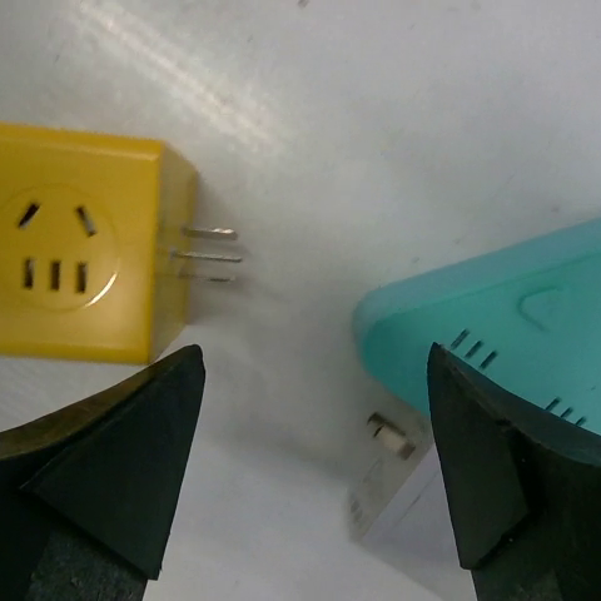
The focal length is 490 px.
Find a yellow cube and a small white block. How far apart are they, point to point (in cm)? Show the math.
Yellow cube: pixel (44, 258), depth ≈ 12.1 cm
Small white block: pixel (391, 483), depth ≈ 17.8 cm
Difference across the image ≈ 12.1 cm
Depth difference = 17.8 - 12.1 = 5.7 cm
Distance = sqrt(difference across the image^2 + depth difference^2) = sqrt(12.1^2 + 5.7^2) = 13.4 cm
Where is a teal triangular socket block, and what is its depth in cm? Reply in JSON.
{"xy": [560, 326], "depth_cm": 16.0}
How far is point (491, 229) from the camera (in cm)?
19.3
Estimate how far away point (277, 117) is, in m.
0.179
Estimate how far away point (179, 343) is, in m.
0.186
